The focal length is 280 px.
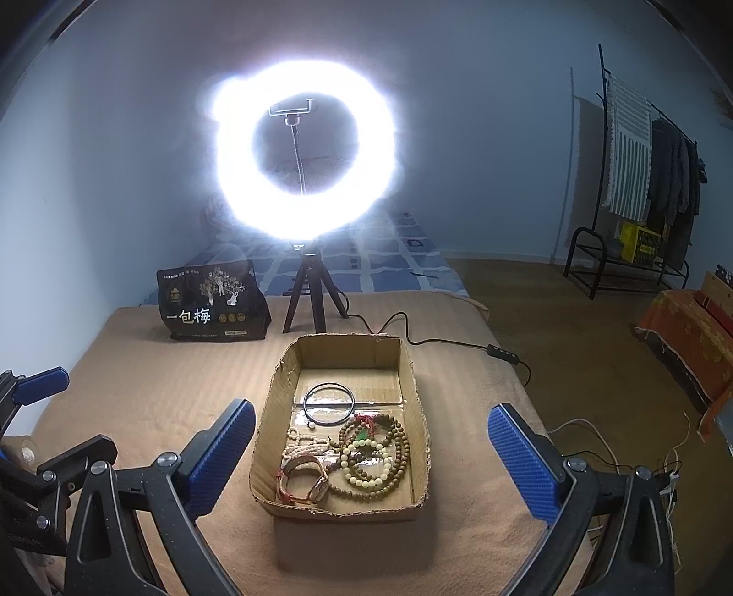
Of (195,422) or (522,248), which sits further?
(522,248)

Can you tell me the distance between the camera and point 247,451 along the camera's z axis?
312mm

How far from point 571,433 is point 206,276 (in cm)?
102.1

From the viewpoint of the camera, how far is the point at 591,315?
1.190m

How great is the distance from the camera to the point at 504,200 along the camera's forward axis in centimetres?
158.2

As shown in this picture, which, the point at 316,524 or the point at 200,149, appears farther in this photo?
the point at 200,149

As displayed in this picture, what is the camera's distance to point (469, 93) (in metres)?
1.208

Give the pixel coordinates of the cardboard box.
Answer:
[415,380]

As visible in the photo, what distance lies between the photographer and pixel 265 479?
0.251 meters

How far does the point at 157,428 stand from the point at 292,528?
0.879 feet

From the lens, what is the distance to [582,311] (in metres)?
1.217

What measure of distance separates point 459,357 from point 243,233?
1061mm

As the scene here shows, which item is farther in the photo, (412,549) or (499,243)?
(499,243)

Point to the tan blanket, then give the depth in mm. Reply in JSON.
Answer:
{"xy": [183, 389], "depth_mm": 395}

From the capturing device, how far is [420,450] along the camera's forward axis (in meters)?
0.277

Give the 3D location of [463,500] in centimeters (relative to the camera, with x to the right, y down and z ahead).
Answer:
(10.6, 20.5, 25.8)

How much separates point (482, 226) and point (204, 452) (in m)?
1.924

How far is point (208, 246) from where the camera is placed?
1.117 m

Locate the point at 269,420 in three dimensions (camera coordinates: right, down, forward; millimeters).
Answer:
(-117, 119, 301)
